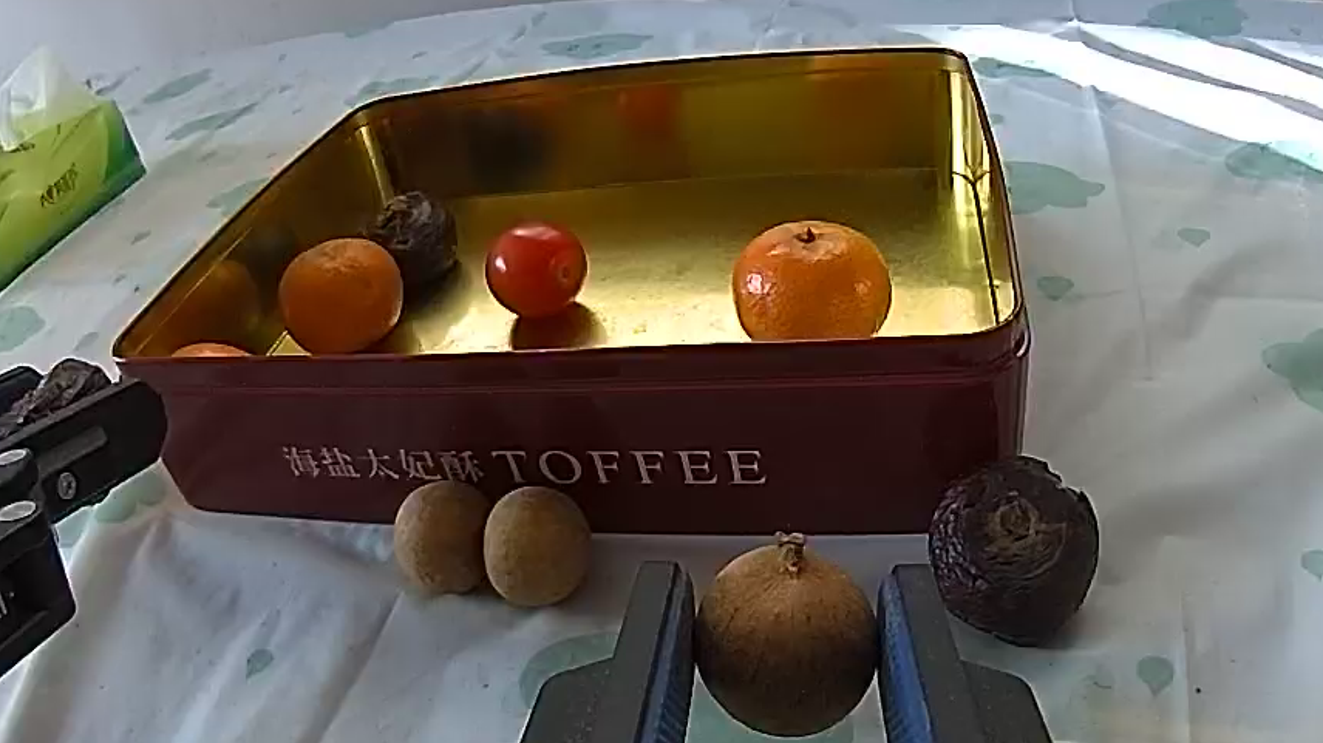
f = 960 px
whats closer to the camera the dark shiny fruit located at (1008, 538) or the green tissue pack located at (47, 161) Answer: That would be the dark shiny fruit.
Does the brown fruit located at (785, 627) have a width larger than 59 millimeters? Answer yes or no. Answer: no
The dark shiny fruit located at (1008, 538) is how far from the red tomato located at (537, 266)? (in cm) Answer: It's about 16.7 centimeters.
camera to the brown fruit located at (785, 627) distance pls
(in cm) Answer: 11.2 centimeters from the camera.
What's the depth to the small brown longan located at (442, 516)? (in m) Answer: The camera is 0.196 meters from the small brown longan located at (442, 516).
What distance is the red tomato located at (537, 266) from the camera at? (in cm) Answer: I'd say 27.9 centimeters.
